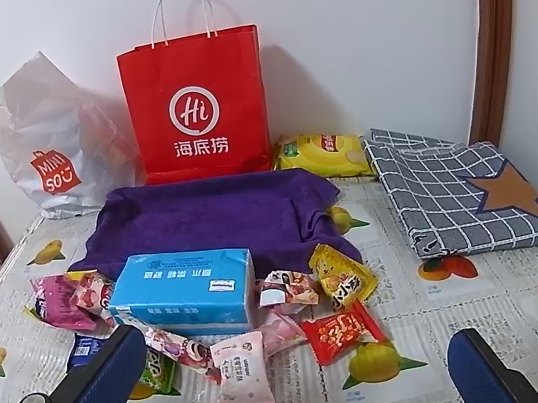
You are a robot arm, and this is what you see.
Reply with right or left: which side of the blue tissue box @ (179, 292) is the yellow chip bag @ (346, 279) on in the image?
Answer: Right.
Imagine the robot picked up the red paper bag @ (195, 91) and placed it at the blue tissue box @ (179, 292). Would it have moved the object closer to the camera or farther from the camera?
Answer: Closer.
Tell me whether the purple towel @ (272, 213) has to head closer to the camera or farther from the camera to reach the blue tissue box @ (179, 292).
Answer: Closer.
